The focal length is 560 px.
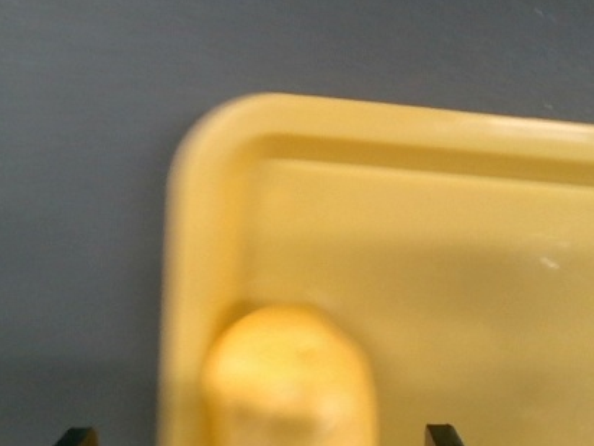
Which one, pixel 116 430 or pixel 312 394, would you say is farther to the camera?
pixel 116 430

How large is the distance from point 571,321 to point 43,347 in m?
0.237

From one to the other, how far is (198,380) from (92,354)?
56mm

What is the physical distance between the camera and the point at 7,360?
0.240 meters

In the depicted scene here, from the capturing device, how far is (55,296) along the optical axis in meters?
0.238

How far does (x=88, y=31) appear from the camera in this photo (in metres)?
0.224

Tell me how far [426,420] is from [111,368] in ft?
0.475

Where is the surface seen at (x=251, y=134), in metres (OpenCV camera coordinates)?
(-0.017, -0.032, 0.208)

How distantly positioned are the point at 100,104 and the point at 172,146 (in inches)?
1.29

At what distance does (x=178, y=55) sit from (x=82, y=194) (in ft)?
0.226

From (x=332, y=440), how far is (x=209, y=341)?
0.200ft

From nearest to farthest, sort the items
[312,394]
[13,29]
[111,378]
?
1. [312,394]
2. [13,29]
3. [111,378]

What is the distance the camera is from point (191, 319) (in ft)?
0.708

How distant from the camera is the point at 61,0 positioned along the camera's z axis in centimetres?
22.2

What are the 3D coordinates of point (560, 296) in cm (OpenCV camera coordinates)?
(11.9, 3.3, 25.0)

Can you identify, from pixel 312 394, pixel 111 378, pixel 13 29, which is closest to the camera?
pixel 312 394

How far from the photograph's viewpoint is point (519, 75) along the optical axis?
0.237 meters

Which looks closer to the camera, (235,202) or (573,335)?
(235,202)

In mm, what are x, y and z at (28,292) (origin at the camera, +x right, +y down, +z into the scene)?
(-115, 30, 237)

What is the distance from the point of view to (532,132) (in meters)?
0.216

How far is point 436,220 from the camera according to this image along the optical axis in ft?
0.790

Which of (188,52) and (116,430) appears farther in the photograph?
(116,430)

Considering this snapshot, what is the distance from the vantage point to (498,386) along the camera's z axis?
0.254 meters
